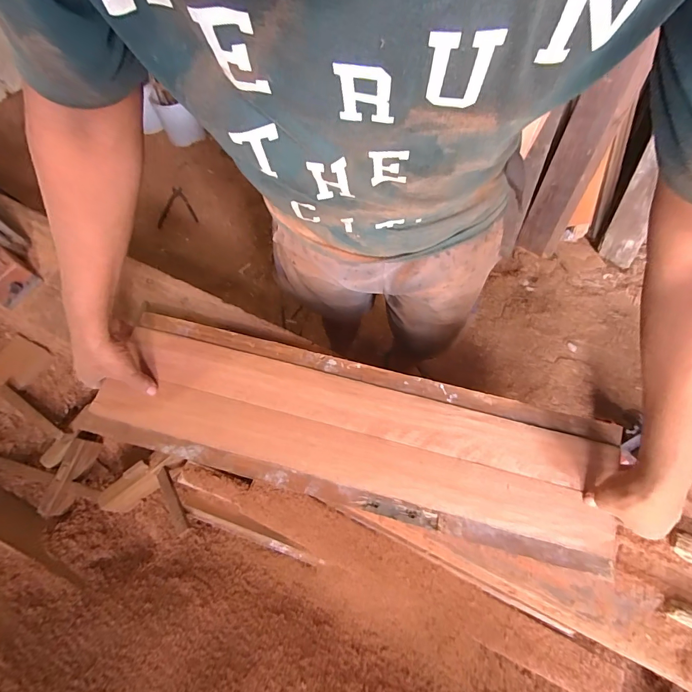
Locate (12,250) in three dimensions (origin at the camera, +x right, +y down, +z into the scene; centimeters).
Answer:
(-58.3, -16.8, 68.6)

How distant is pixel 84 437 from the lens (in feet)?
2.490

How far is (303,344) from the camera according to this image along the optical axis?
0.638 meters

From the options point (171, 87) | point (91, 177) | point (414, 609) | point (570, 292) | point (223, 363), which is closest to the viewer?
point (171, 87)

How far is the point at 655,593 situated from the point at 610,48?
2.073 feet

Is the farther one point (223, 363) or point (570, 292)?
point (570, 292)

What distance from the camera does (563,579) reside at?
0.530m

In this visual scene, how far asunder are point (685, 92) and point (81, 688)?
0.883 meters

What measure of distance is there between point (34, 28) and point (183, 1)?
0.126 m

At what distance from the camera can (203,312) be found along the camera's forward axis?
2.185 ft

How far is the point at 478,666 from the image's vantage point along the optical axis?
66.7 centimetres

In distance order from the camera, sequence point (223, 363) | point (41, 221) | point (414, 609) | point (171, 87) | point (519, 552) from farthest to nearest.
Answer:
point (41, 221) > point (414, 609) > point (223, 363) > point (519, 552) > point (171, 87)

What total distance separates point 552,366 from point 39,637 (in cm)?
138.9

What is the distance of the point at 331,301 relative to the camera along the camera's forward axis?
82.9 cm

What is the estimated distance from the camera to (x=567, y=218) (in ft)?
4.413

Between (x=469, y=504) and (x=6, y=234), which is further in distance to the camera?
(x=6, y=234)

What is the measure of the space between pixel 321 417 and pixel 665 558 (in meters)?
0.504

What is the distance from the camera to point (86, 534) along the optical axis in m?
0.689

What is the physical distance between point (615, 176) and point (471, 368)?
0.830 metres

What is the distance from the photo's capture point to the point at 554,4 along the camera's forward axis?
192 mm

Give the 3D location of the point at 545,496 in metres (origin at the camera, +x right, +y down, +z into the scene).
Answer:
(0.266, 0.201, 0.523)

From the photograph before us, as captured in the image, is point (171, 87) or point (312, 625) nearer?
point (171, 87)

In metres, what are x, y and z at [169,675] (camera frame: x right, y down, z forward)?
(-0.248, 0.463, 0.552)
